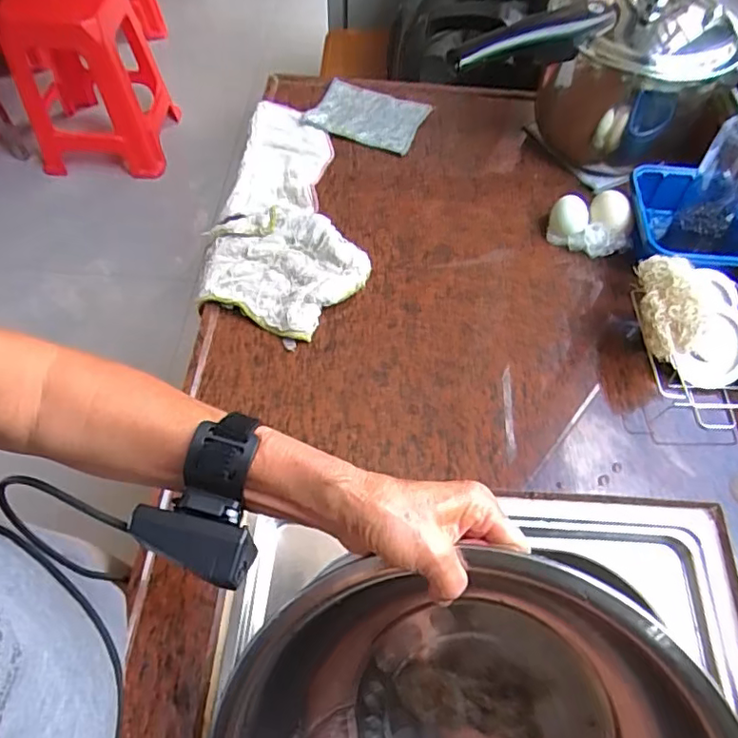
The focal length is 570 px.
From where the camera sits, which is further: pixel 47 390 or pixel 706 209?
pixel 706 209

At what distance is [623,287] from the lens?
636 mm

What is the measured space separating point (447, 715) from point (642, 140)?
0.67 metres

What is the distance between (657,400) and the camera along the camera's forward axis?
1.892 ft

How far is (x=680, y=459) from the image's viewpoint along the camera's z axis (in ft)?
1.88

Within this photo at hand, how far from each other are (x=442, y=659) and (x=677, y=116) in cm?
64.5

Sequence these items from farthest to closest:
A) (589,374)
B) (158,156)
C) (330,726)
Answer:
1. (158,156)
2. (589,374)
3. (330,726)

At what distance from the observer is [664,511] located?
0.50 m

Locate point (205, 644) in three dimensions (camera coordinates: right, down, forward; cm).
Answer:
(-12.3, 20.8, 43.1)

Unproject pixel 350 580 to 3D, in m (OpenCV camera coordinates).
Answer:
(-0.011, 0.129, 0.345)

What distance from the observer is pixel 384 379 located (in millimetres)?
563

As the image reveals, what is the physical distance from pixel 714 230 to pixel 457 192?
0.29 meters

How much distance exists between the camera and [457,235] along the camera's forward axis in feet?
2.20

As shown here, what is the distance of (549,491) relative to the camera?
510 millimetres

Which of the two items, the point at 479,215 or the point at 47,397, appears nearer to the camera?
the point at 47,397

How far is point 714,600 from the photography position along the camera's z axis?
1.544ft

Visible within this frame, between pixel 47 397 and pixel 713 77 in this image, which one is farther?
pixel 713 77

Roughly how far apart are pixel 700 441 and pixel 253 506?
0.47m

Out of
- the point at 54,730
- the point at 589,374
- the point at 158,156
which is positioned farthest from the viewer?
the point at 158,156

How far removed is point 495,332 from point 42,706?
1.569ft

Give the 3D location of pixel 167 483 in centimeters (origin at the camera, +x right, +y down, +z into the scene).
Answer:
(-12.1, 6.9, 34.6)

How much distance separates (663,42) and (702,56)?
0.604 feet

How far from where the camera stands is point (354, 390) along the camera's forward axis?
558mm
